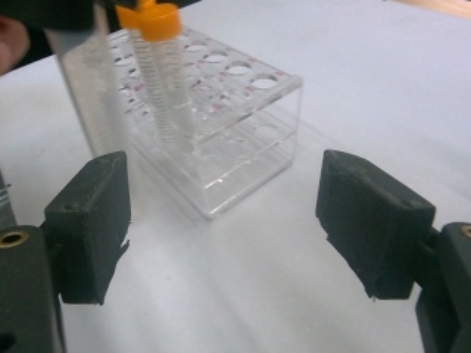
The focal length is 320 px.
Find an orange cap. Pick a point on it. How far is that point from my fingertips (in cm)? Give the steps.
Where the fingertips would meet: at (226, 195), depth ≈ 11.2 cm
Orange cap: at (159, 18), depth ≈ 14.8 cm
Ahead = object depth - fingertip depth = 14.8 - 11.2 = 3.6 cm
Right of the fingertips ≈ -2.8 cm
Down from the fingertips ≈ -8.0 cm
Total distance = sqrt(ahead^2 + right^2 + down^2) = sqrt(3.6^2 + (-2.8)^2 + (-8.0)^2) = 9.2 cm
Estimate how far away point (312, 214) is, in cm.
20.9
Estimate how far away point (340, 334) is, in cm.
15.9
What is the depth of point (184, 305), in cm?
17.8
